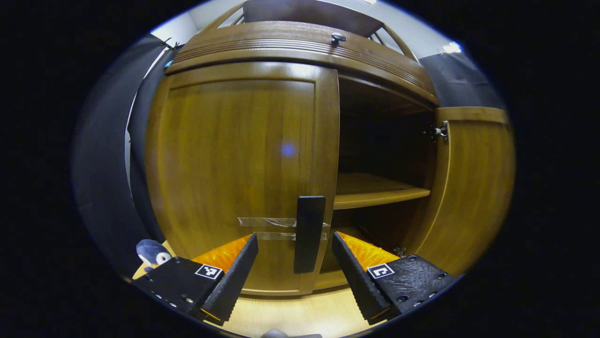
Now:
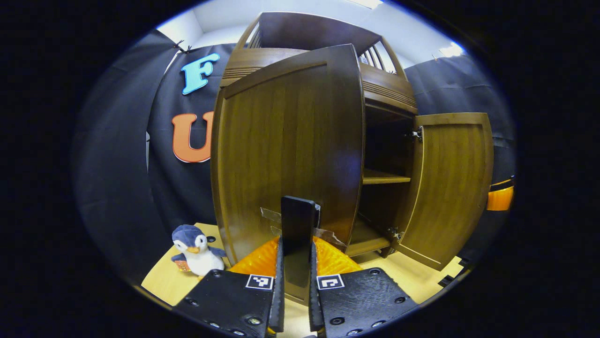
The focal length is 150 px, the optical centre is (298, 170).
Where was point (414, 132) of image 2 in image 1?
[437, 129]
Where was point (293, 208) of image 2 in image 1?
moved
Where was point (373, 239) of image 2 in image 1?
hidden
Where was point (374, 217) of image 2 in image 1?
[378, 233]
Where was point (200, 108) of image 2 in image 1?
hidden
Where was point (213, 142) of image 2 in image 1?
[151, 147]
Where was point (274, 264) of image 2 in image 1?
on the gripper
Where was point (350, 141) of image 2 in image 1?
moved
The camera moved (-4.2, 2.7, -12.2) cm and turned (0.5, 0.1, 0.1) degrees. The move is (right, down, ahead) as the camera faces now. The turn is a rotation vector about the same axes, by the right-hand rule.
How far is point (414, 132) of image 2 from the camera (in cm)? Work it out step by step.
Same point in image 1: (437, 129)
Lens distortion: too large to triangulate
Depth by eye ≈ 32.9 cm
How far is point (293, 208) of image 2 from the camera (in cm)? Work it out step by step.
Same point in image 1: it moved, so can't triangulate
Depth by eye ≈ 11.1 cm
